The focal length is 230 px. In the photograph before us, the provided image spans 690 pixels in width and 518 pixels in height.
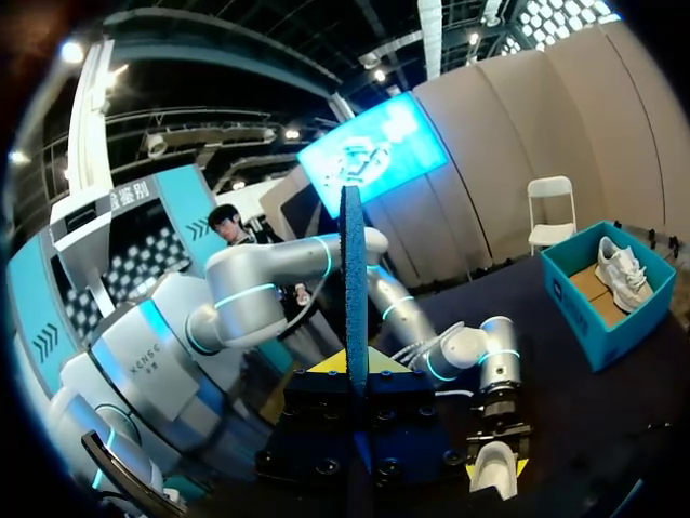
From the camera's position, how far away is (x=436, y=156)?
1.484 metres

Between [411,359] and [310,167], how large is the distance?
1.668 metres

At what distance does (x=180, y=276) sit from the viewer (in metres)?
0.493

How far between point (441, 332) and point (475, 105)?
5.776 feet

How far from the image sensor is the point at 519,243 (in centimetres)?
164.3

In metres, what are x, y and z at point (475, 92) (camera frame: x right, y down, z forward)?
(1.013, -1.362, 1.239)

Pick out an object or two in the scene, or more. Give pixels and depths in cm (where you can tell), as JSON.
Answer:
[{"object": "insole", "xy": [354, 280], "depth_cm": 8.4}, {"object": "shoe", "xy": [491, 469]}]

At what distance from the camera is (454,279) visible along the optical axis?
2.127m

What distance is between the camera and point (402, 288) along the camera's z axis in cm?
60.8

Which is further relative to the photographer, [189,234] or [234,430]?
[189,234]

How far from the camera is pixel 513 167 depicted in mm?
1393

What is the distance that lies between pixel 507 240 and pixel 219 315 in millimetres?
2178

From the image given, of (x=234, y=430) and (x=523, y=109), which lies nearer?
(x=234, y=430)

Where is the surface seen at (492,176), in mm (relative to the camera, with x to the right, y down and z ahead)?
(1214, -700, 1519)

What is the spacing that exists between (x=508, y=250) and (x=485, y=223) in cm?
37.0

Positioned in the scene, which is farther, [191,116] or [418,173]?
[191,116]

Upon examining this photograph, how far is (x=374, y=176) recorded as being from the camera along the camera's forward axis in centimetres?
166.9

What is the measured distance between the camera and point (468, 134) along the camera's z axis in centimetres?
144.5
